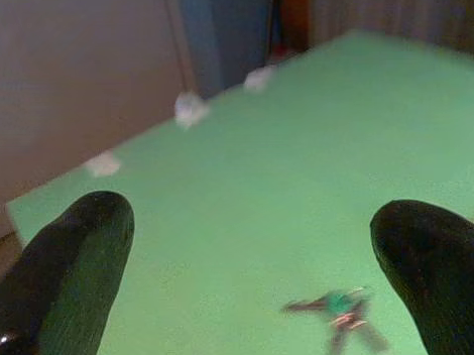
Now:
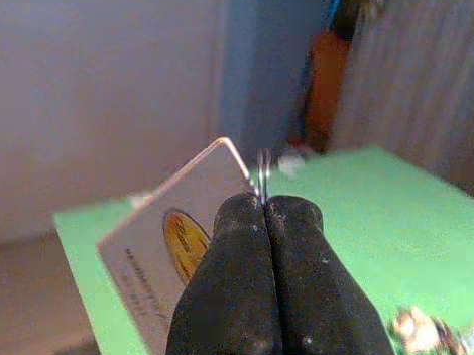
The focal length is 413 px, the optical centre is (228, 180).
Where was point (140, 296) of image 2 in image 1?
moved
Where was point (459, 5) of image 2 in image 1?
out of view
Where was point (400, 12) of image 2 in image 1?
out of view
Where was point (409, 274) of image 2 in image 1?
[404, 166]
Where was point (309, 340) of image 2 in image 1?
on the gripper
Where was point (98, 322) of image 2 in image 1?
hidden
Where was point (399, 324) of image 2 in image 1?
hidden
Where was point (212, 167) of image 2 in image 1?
moved
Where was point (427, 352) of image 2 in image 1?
hidden
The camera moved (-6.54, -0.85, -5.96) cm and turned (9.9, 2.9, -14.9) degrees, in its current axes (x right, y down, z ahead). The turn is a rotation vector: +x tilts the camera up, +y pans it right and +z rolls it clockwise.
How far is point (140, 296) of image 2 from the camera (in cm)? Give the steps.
Same point in image 1: it moved, so can't triangulate
Depth ≈ 16.3 cm
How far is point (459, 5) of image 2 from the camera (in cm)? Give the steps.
Same point in image 1: out of view, so can't triangulate
Depth ≈ 78.8 cm
